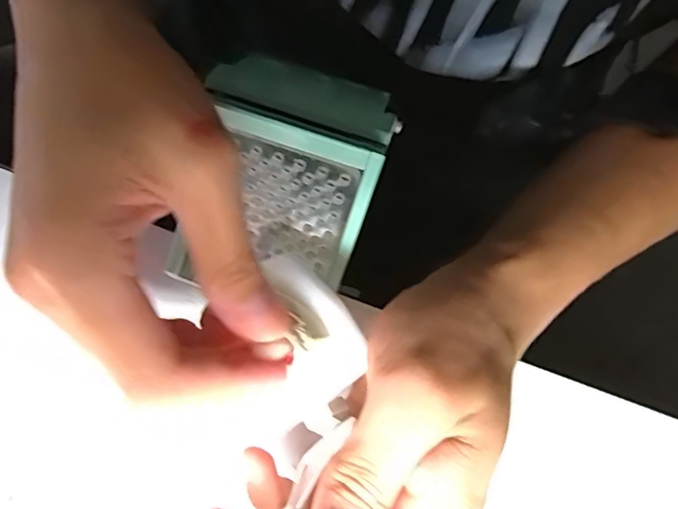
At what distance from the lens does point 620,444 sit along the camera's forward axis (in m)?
0.386

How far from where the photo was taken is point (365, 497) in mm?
157

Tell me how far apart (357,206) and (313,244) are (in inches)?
1.05

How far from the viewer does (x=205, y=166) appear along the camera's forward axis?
158 millimetres

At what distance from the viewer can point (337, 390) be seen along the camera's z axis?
0.203m

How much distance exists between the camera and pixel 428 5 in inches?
13.46

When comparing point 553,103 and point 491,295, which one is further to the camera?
point 553,103

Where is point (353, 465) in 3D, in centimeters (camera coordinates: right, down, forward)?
(0.4, 6.1, 16.1)

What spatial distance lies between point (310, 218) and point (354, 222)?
0.018 meters

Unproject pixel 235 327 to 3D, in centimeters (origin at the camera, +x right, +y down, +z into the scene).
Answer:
(-3.3, 2.3, 17.2)

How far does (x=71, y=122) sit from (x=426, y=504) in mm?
147

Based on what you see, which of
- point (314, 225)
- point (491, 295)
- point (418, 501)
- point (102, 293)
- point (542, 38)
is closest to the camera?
point (102, 293)

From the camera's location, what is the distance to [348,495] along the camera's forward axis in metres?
0.157

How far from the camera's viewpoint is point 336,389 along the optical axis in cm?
20.4

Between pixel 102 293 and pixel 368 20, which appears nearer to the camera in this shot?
pixel 102 293

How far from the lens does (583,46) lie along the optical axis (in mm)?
307

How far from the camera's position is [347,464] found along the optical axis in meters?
0.162

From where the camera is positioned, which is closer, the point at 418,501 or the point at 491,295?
the point at 418,501

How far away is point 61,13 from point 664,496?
15.83 inches

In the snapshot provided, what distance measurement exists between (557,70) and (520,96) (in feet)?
0.073

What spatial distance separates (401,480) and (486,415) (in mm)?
31

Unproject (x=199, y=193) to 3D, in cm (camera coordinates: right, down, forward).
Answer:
(-4.1, -1.8, 16.0)

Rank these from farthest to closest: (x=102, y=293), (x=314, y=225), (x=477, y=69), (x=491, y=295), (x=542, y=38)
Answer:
(x=477, y=69), (x=542, y=38), (x=314, y=225), (x=491, y=295), (x=102, y=293)
